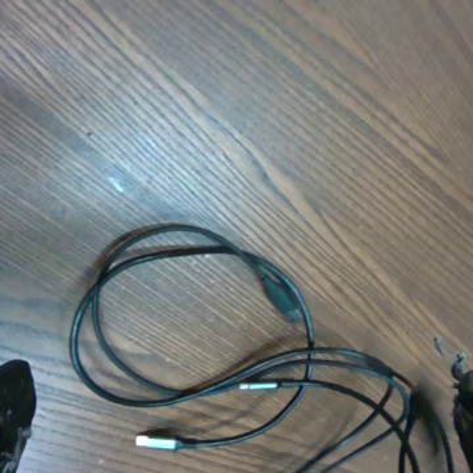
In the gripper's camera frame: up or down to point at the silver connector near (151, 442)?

To be aimed dead at the silver connector near (151, 442), I should move in my camera view down.

